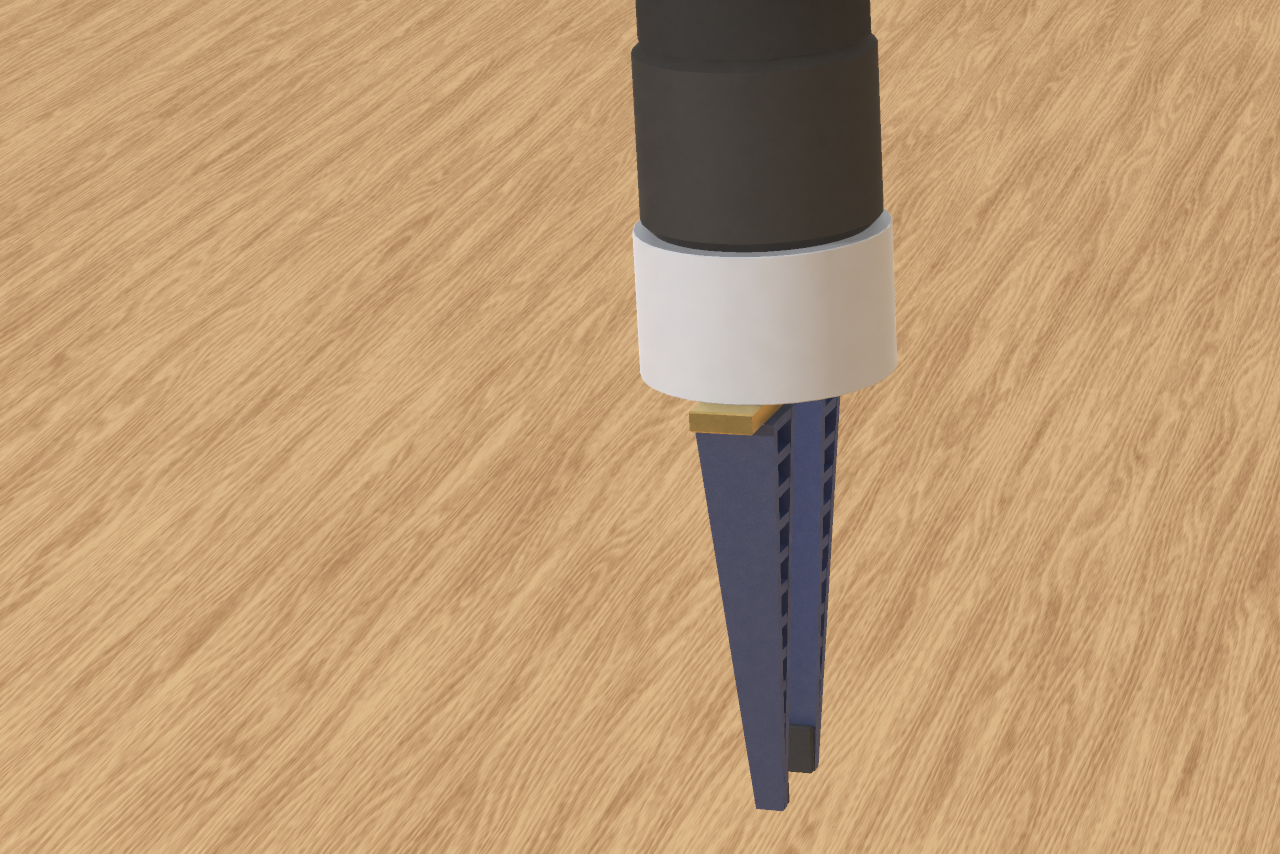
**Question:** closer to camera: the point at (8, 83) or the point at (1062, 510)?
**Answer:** the point at (1062, 510)

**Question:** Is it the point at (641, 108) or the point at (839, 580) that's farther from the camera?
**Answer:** the point at (839, 580)

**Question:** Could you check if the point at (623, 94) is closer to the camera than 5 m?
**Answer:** yep

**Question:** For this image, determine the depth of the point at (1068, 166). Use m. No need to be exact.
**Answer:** 2.8 m

